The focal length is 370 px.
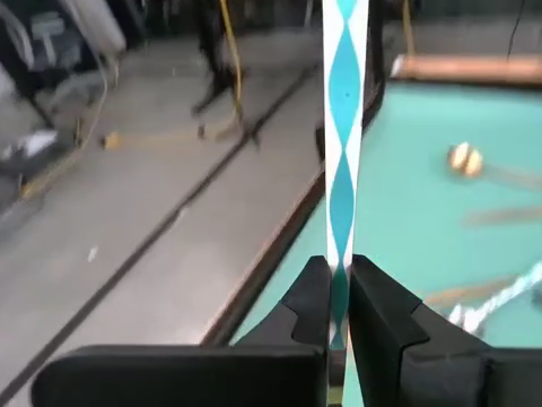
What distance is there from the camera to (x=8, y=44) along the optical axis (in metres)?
3.001

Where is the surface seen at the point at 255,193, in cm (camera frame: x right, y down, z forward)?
(-7.9, -5.1, 199.2)

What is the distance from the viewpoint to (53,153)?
2.912 metres

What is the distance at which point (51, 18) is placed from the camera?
3.427 metres

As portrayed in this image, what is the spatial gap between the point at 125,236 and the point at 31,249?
59.5 cm

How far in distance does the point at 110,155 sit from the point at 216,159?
3.037 feet

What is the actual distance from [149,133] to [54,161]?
2.478ft

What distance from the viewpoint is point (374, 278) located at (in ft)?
0.282

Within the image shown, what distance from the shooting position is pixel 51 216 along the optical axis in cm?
236.0

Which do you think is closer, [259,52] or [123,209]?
[123,209]

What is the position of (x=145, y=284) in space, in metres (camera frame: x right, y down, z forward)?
(-0.574, 0.371, 1.719)

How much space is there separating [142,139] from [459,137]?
2.612 meters

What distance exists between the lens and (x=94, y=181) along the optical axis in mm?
2534

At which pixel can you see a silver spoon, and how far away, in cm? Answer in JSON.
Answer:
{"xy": [341, 124], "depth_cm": 7.7}

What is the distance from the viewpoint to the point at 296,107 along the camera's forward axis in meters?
2.563

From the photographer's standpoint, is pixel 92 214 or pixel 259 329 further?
pixel 92 214

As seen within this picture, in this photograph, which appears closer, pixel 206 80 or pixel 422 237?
pixel 422 237

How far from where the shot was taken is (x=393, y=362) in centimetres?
6.0
